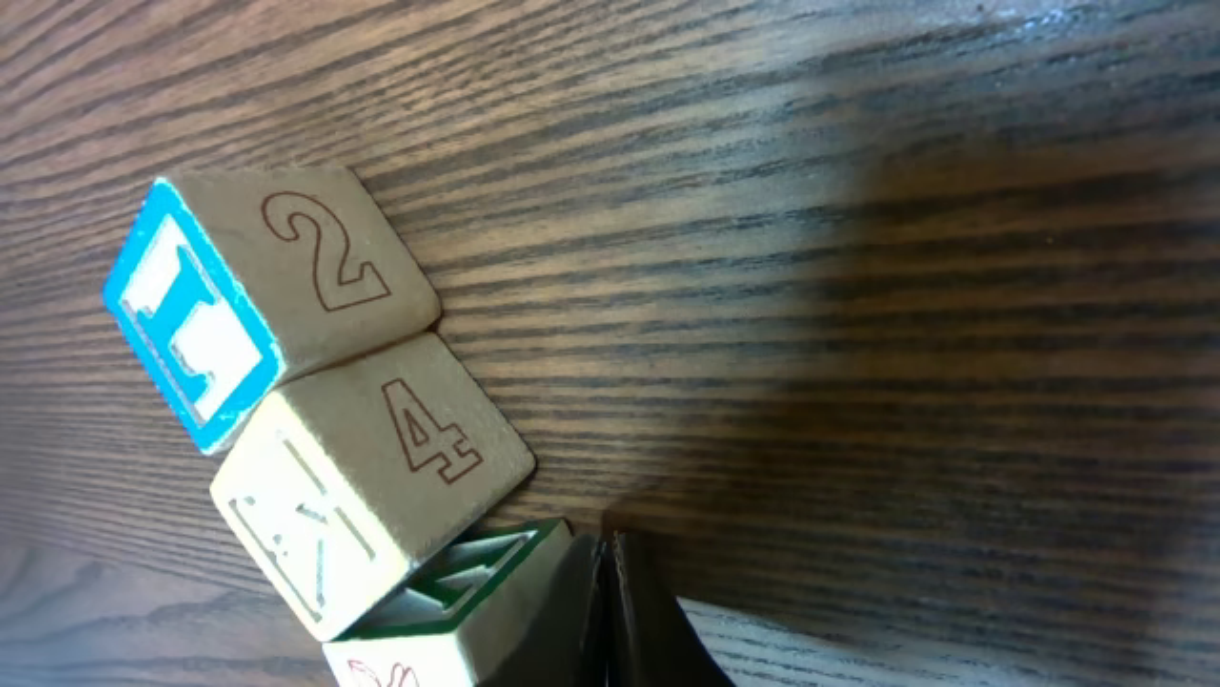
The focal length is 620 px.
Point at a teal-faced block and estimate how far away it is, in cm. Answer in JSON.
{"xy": [269, 287], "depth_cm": 8.0}
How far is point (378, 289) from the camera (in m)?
0.093
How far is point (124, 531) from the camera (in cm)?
18.1
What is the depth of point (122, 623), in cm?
19.9
